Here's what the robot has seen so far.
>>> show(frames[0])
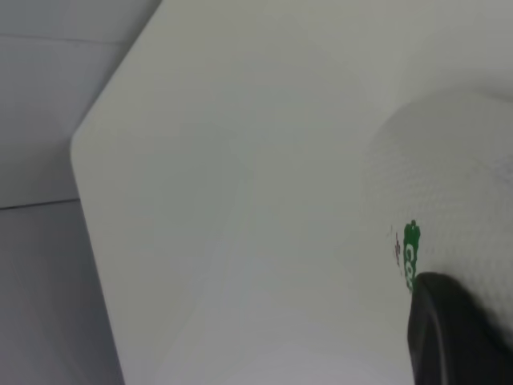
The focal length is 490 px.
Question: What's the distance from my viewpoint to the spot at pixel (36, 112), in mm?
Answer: Roughly 589 millimetres

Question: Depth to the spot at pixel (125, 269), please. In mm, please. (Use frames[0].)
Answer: Roughly 544 millimetres

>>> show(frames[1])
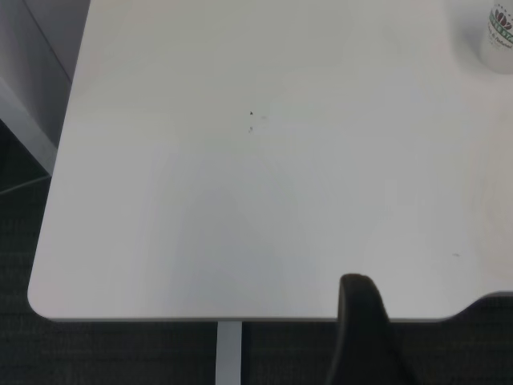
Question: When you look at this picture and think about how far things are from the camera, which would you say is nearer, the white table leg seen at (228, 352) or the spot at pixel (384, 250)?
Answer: The spot at pixel (384, 250)

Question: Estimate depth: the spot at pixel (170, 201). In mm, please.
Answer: Roughly 539 millimetres

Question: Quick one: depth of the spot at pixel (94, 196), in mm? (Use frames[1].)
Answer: Roughly 547 millimetres

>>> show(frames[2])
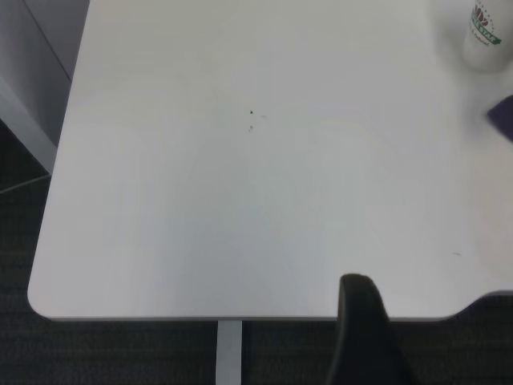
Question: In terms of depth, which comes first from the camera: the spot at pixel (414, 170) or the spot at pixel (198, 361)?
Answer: The spot at pixel (414, 170)

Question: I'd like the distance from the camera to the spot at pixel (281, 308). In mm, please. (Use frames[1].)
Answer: Roughly 483 millimetres

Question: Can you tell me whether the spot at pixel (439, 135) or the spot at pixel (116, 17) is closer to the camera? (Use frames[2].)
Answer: The spot at pixel (439, 135)

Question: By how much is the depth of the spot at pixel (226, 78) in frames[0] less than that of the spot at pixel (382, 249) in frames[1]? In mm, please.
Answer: 139 millimetres

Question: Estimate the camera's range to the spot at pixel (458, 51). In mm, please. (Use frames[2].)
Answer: Roughly 605 millimetres

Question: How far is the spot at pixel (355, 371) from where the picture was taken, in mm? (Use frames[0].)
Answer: Roughly 308 millimetres

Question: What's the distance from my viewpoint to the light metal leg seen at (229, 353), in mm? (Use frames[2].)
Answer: Roughly 1275 millimetres

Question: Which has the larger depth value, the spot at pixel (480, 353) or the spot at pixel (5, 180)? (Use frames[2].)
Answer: The spot at pixel (5, 180)

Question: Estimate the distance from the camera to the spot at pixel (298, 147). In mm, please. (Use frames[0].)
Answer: Roughly 319 millimetres

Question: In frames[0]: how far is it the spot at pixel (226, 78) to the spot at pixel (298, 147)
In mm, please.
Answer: Roughly 89 millimetres

